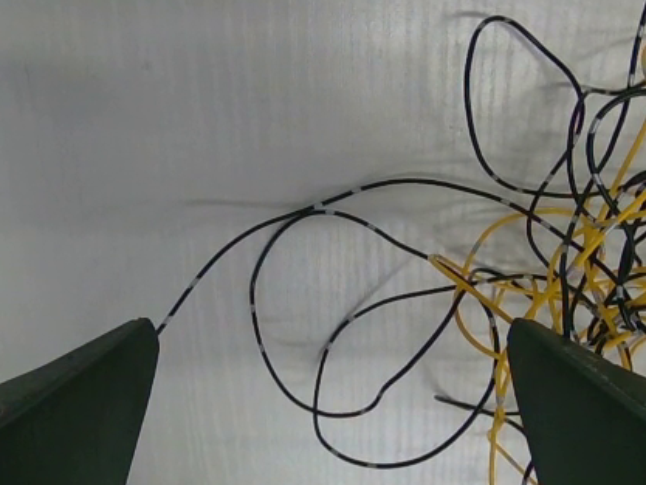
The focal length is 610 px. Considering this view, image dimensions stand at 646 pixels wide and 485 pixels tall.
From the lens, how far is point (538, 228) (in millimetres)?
201

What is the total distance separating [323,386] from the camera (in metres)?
0.22

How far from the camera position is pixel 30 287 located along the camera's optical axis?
0.663 feet

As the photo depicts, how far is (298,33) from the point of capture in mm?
178

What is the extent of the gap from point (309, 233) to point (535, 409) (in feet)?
0.31

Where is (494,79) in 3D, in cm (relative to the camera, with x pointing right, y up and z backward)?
(5.2, 4.9, -18.4)

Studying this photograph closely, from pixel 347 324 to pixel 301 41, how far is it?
0.09 metres

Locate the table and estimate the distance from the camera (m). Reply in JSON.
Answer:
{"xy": [70, 68], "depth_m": 0.179}

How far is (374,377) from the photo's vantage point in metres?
0.22

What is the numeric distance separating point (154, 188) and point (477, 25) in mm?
110

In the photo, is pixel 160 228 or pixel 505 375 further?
pixel 505 375

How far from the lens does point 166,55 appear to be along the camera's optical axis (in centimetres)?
17.9

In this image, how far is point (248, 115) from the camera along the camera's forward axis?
18.5 centimetres

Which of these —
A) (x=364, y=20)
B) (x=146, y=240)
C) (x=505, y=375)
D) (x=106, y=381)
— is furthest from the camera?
(x=505, y=375)

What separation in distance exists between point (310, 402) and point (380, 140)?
9.8 centimetres

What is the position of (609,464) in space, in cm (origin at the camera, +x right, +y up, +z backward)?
(4.5, -3.5, -9.3)

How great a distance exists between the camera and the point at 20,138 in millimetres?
185

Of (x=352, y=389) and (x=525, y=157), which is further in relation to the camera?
(x=352, y=389)
